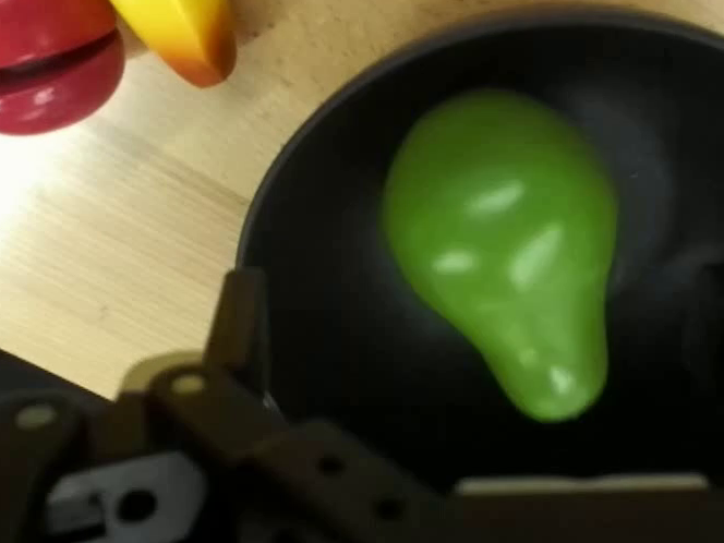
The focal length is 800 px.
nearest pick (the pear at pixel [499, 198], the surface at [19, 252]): pear at pixel [499, 198]
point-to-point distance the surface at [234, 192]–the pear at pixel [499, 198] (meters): 0.114
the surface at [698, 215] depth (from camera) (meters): 0.246
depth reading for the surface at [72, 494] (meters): 0.099
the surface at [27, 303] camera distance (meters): 0.322
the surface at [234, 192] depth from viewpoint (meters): 0.282
